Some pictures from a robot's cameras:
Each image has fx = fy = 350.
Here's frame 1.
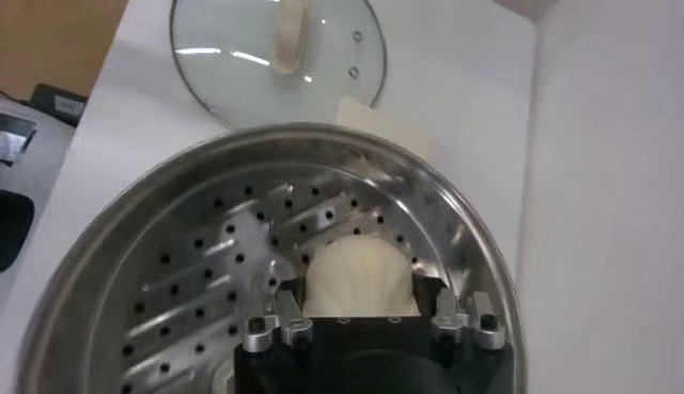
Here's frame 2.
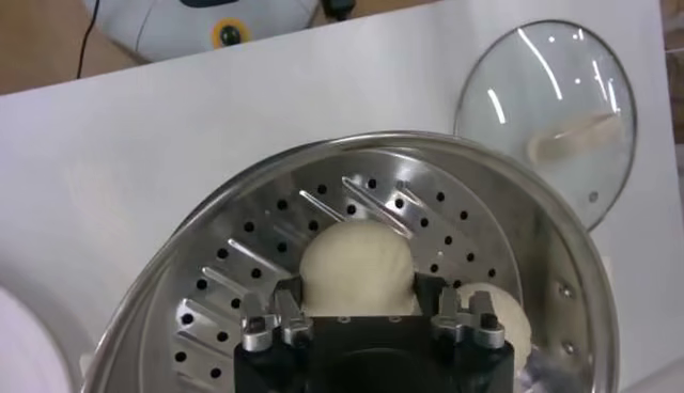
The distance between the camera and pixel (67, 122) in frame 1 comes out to 93.2 centimeters.
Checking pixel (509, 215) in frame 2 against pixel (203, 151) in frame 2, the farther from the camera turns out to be pixel (203, 151) in frame 2.
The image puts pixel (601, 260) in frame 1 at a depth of 42.2 centimeters.
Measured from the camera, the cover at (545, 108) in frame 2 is 45.8 centimeters away.
